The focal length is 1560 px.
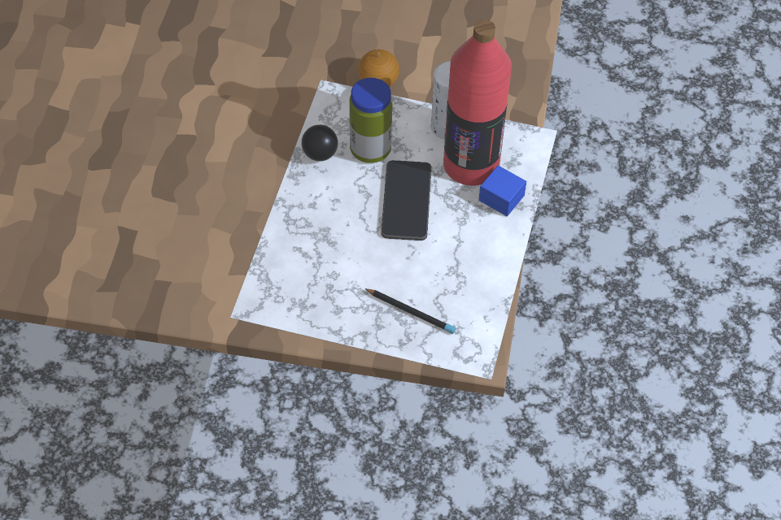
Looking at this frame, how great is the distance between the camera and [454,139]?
233.5 cm

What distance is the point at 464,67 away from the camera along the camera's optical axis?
2211 mm

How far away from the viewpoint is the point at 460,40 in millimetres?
2574

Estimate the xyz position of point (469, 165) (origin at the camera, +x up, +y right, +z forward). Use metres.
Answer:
(0.143, 0.119, 2.366)

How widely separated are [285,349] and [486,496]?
0.717m

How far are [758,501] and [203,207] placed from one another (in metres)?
1.161

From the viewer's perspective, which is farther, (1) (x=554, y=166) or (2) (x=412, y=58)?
(1) (x=554, y=166)

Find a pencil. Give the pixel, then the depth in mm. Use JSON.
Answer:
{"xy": [412, 310], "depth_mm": 2268}

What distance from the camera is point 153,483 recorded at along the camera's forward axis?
2813mm

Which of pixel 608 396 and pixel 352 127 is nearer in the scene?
pixel 352 127

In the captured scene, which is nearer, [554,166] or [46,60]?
[46,60]

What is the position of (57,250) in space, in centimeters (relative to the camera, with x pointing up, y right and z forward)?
(1.4, -49.6, 233.0)

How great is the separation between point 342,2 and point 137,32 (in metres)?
0.344

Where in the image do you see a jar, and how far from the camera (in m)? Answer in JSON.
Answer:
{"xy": [370, 120], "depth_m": 2.335}

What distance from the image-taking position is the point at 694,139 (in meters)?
3.270

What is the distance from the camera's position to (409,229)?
235.0 centimetres

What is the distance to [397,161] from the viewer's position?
242.2 cm

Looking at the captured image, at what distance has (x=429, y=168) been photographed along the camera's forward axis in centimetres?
241.5

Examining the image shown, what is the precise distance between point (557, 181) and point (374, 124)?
935 millimetres
